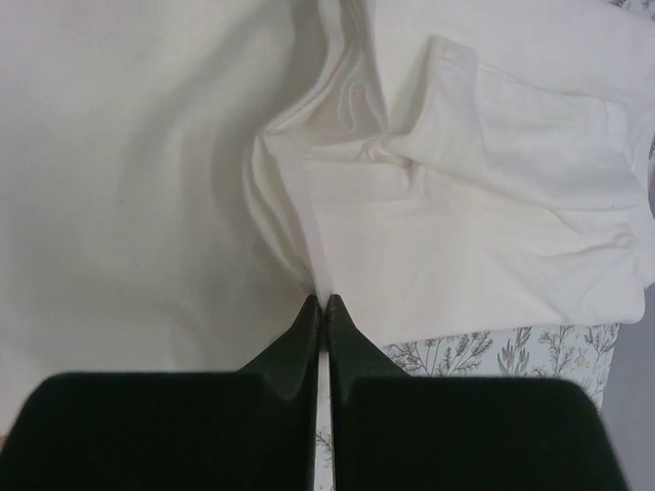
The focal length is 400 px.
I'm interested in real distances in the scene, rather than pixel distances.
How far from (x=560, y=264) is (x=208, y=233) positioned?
0.845 ft

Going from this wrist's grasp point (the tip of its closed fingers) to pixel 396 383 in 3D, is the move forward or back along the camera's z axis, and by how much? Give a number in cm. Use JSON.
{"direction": "back", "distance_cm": 11.6}

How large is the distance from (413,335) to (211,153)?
16.5 centimetres

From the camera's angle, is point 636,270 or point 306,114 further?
point 636,270

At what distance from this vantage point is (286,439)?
5.2cm

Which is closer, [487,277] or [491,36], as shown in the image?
[491,36]

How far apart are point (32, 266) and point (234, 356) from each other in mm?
98

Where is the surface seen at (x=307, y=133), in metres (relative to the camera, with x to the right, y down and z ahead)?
(-0.010, -0.056, 0.193)

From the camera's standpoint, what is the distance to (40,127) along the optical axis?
15.9 cm

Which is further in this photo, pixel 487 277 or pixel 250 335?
pixel 487 277

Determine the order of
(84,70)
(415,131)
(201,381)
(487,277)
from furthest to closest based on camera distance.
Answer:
(487,277) > (415,131) > (84,70) > (201,381)

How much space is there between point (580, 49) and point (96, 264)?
32.7 cm

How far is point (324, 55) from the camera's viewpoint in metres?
0.189

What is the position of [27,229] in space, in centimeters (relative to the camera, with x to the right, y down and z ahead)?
(-12.4, -0.8, 16.3)

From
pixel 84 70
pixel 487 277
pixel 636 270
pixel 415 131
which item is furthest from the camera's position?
pixel 636 270

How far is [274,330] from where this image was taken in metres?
0.209

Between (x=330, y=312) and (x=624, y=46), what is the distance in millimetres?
324

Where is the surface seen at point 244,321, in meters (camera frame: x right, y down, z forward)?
(-0.043, 0.036, 0.204)

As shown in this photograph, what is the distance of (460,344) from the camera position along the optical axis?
11.32 inches

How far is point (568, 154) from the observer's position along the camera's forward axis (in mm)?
264

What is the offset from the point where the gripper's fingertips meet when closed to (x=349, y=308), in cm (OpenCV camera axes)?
(1.4, 1.4, 8.1)

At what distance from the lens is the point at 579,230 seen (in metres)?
0.301

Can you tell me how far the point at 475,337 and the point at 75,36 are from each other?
0.947 ft

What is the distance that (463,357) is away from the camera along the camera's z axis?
29.1 centimetres

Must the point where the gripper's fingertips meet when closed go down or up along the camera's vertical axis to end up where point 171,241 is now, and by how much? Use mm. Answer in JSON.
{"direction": "up", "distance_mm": 23}

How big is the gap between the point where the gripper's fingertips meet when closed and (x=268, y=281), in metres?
0.061

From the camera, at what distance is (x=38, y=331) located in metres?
0.171
